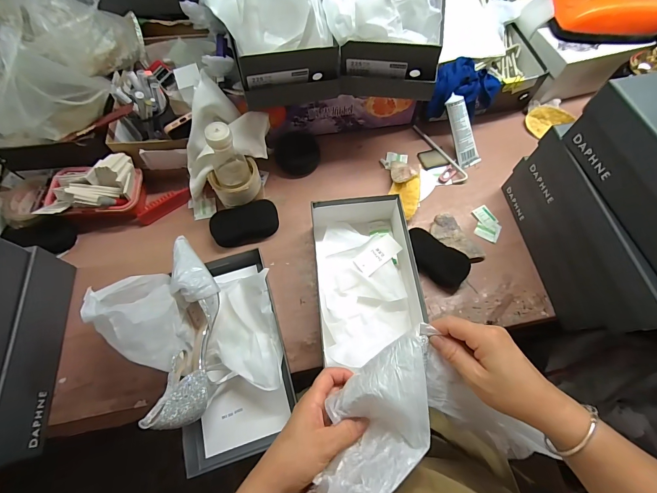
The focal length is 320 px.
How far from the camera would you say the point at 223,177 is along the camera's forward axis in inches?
23.02

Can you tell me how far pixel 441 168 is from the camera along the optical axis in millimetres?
669

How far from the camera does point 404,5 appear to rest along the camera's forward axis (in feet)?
1.579

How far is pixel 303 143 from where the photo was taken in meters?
0.694

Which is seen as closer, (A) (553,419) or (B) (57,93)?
(A) (553,419)

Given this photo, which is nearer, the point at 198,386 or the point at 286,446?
the point at 286,446

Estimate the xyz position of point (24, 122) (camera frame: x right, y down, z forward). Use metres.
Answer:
(-0.495, -0.203, 0.526)

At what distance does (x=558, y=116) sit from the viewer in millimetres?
687

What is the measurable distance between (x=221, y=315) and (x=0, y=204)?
487 millimetres

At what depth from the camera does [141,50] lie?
68.7cm

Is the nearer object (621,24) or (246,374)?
(246,374)

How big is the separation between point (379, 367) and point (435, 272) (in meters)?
0.286

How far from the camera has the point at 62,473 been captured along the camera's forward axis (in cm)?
102.6

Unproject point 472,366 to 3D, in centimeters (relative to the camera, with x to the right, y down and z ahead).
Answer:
(14.0, 11.6, 31.3)

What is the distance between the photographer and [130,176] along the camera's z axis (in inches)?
23.52

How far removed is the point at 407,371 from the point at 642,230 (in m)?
0.331

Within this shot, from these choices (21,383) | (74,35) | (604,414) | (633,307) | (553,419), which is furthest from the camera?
(604,414)

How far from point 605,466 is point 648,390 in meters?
0.587

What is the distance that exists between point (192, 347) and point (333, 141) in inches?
19.24

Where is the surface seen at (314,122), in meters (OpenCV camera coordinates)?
(-0.029, -0.260, 0.668)

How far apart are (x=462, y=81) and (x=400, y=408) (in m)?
0.600

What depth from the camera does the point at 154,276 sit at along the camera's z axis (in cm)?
54.0

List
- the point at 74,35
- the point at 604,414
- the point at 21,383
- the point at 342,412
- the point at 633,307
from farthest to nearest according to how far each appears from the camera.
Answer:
the point at 604,414
the point at 74,35
the point at 21,383
the point at 633,307
the point at 342,412
